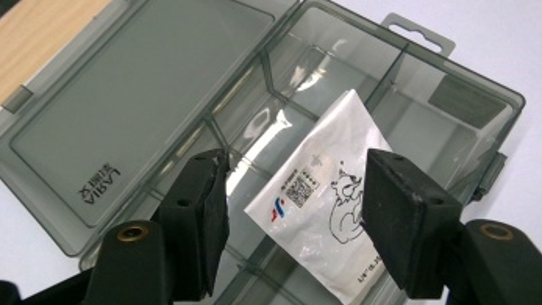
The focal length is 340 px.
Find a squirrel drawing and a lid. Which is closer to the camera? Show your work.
Squirrel drawing: at (347, 210), depth: about 16.7 cm
Lid: at (80, 135), depth: about 22.0 cm
Comparison: 16.7 < 22.0
Closer: squirrel drawing
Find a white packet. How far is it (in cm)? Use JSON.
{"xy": [305, 208], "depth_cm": 15.9}
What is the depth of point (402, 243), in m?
0.084
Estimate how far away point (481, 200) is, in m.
0.190
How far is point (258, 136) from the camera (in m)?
0.214
